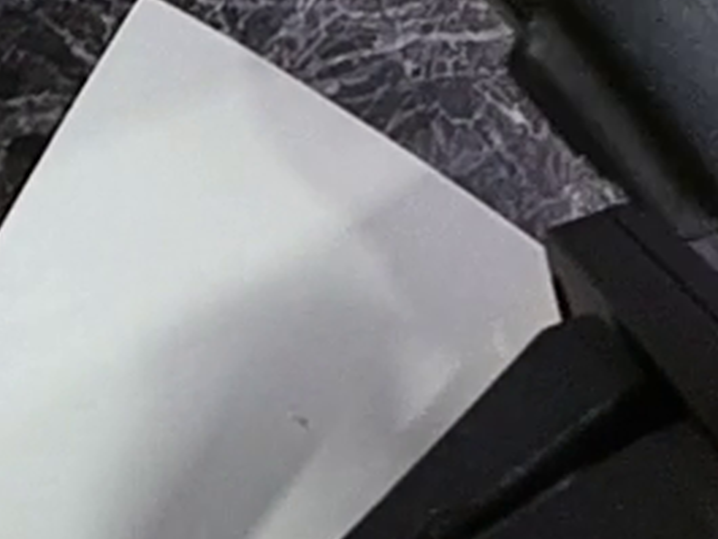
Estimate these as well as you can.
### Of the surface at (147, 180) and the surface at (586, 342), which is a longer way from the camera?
The surface at (147, 180)

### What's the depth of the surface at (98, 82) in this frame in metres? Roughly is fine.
0.14 meters

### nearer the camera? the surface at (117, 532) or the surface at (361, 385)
The surface at (117, 532)

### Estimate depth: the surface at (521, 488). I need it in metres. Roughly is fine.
0.09 meters

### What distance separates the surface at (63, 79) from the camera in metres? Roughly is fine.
0.13 meters

